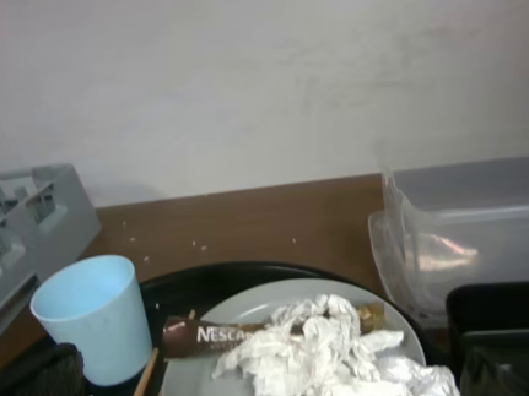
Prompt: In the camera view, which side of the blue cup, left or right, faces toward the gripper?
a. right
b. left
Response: a. right

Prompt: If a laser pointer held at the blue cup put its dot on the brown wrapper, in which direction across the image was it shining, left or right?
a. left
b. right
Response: b. right

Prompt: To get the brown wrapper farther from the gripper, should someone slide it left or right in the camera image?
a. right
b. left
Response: b. left

